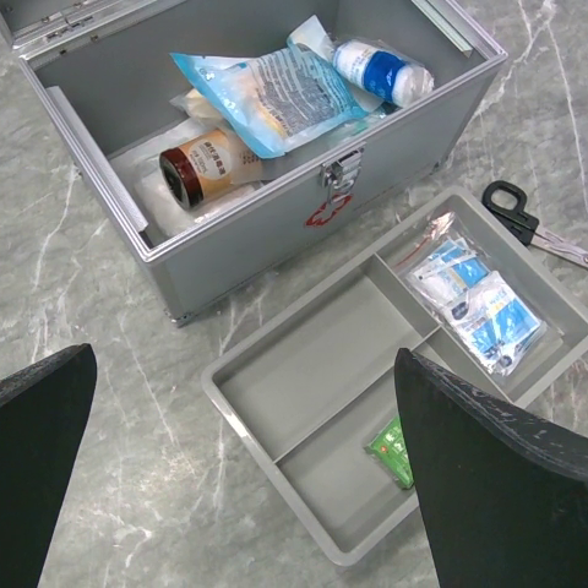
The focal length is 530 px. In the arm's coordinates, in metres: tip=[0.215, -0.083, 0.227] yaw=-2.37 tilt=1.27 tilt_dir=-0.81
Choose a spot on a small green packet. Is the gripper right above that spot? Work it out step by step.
Small green packet: at (386, 447)
Where the gripper would land: (244, 440)
Offset right in the image ≈ 0.091 m
Offset up in the image ≈ -0.002 m
Image right, in the arm's axes = (cos(yaw), sin(yaw)) = (cos(-2.37), sin(-2.37)) = (-0.717, -0.697)
Image up, in the arm's axes = (-sin(yaw), cos(yaw)) = (0.697, -0.717)
Move = offset right · image right + offset up · image up = 0.091 · (-0.717, -0.697) + (-0.002) · (0.697, -0.717) = (-0.067, -0.062) m
Target = tip + move = (0.215, -0.083) + (-0.067, -0.062) = (0.148, -0.145) m
Length of the move = √((-0.067)² + (-0.062)²) = 0.091 m
Lined up (within 0.02 m)? 0.091 ≥ 0.02, so no
